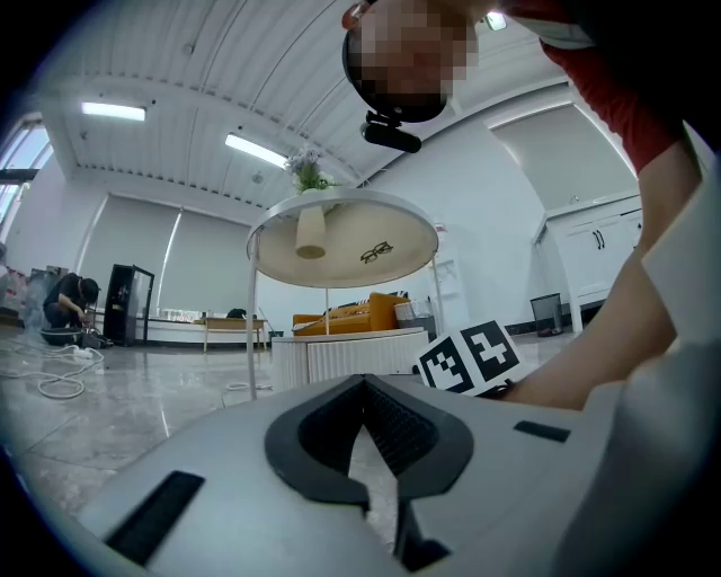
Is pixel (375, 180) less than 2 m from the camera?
no
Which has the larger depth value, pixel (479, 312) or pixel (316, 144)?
pixel (316, 144)
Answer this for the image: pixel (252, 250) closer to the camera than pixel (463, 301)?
yes
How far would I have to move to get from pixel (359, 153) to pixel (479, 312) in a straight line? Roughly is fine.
2.8 m
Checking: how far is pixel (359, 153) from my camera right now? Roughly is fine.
2.3 m
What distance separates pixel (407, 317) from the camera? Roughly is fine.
1.3 m
